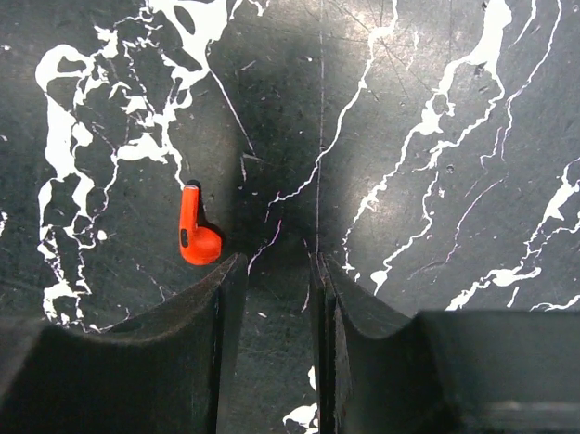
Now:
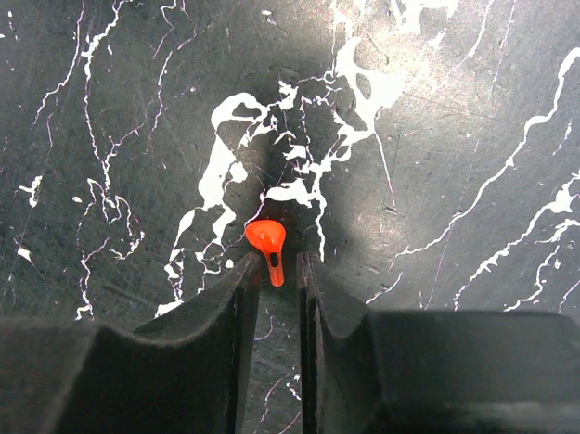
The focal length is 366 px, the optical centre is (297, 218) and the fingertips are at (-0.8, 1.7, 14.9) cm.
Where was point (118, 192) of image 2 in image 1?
out of view
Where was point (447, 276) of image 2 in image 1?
[329, 220]
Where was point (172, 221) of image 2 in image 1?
[30, 197]
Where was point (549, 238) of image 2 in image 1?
[426, 165]
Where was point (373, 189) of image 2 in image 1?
[225, 134]
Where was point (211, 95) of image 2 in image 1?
[28, 52]
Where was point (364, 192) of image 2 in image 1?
[216, 139]
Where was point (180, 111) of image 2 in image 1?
[2, 74]
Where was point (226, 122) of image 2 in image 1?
[54, 81]
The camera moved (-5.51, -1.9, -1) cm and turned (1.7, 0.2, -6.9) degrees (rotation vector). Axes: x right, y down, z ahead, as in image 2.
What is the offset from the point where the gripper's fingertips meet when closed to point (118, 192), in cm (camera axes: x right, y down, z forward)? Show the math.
Match in image 1: out of view, so can't triangulate
Depth by eye ~ 15.6 cm
Right of the camera = (x - centre x) * depth / focal length = (118 - 297) * 15.6 / 366 = -7.6 cm
Down from the camera = (y - centre y) * depth / focal length = (192 - 218) * 15.6 / 366 = -1.1 cm
Offset = (right, down, depth) - fingertips = (-7.6, -1.1, 15.6) - (-0.8, 1.7, 14.9) = (-6.8, -2.8, 0.7) cm
Between the fingers? no
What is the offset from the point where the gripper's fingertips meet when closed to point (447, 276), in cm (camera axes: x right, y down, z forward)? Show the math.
Match in image 1: (329, 220)
Lens distortion: small
Corrected for the turn = (329, 220) rotated by (-1.7, -0.2, 6.9) degrees = (327, 235)
Shift in x = 327 - 447 = -120 px
Pixels from centre = 327 - 297 = 30 px
Depth = (focal length * move right - pixels from centre * move ahead) / shift = (366 * (-5.51) - 30 * (-1)) / (-120) = (-2016.66 - (-30)) / (-120) = -1986.66 / (-120) = 16.6 cm
Right of the camera = (x - centre x) * depth / focal length = (447 - 297) * 16.6 / 366 = 6.8 cm
Down from the camera = (y - centre y) * depth / focal length = (276 - 218) * 16.6 / 366 = 2.6 cm
Offset = (right, down, depth) - fingertips = (6.8, 2.6, 16.6) - (-0.8, 1.7, 14.9) = (7.6, 0.9, 1.7) cm
Between the fingers? no
